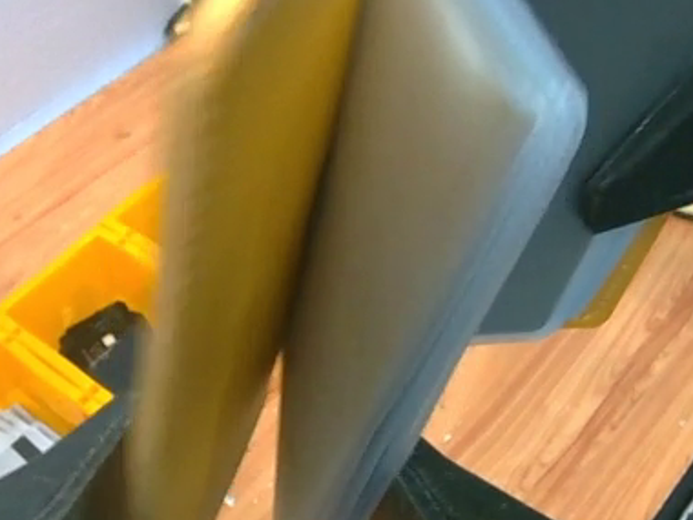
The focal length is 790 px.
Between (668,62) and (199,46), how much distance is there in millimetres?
105

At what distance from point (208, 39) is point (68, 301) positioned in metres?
0.602

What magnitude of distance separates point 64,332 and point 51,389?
11.0cm

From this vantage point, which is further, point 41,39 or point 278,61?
point 41,39

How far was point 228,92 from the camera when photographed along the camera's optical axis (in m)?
0.070

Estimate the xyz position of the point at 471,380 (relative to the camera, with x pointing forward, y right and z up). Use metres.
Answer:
(0.614, 0.092, -0.092)

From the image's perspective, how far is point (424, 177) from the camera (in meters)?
0.082

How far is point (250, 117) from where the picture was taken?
3.03 inches

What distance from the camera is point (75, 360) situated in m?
0.614

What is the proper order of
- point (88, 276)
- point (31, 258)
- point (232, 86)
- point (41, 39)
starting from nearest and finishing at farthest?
point (232, 86)
point (88, 276)
point (31, 258)
point (41, 39)

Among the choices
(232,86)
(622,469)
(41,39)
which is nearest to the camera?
(232,86)

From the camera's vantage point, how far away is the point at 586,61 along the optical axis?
5.43 inches

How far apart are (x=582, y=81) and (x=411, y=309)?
0.076m

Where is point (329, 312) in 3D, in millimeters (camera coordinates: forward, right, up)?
(106, -3, -7)

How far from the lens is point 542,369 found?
0.619 m

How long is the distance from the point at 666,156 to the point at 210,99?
109 mm

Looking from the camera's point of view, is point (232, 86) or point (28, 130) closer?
point (232, 86)

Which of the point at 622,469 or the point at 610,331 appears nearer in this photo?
the point at 622,469

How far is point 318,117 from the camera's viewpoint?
99 millimetres

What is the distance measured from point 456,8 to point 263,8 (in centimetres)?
2.1

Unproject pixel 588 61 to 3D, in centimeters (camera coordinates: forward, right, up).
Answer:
(13.8, 3.9, 3.3)

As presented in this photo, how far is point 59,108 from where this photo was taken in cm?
87.6

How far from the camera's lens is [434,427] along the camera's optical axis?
0.586 metres
